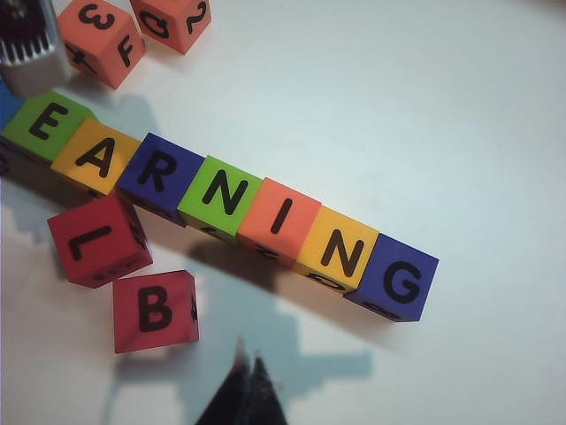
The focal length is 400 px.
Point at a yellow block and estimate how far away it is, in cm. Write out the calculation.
Location: (334, 252)
Edges: (307, 237), (366, 264)
Span in the image = sqrt((366 - 307)**2 + (264 - 237)**2) = 65 px
Physical span ~ 4.9 cm
Distance from the camera = focal length * physical span / span in the image = 400 * 4.9 / 65 = 30.2 cm
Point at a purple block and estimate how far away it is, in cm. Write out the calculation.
Location: (395, 282)
Edges: (366, 266), (426, 294)
Span in the image = sqrt((426 - 366)**2 + (294 - 266)**2) = 66 px
Physical span ~ 4.9 cm
Distance from the camera = focal length * physical span / span in the image = 400 * 4.9 / 66 = 29.7 cm
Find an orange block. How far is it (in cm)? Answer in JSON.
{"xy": [104, 46], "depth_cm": 33.5}
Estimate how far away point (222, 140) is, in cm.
37.6
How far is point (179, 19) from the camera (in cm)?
35.2
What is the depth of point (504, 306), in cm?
35.7
